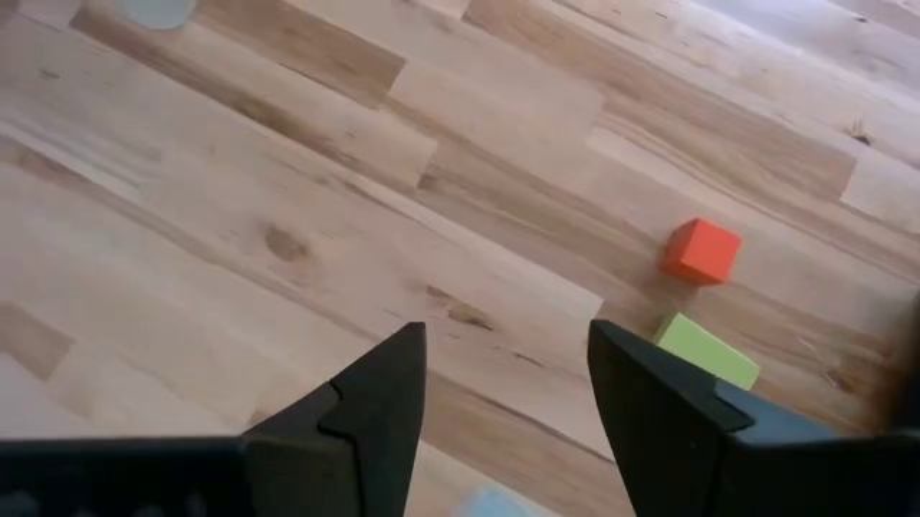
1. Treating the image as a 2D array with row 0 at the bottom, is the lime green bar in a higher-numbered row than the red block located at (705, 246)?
no
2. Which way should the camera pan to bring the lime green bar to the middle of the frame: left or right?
right
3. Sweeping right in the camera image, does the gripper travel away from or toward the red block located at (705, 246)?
toward
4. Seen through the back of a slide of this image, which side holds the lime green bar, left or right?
left
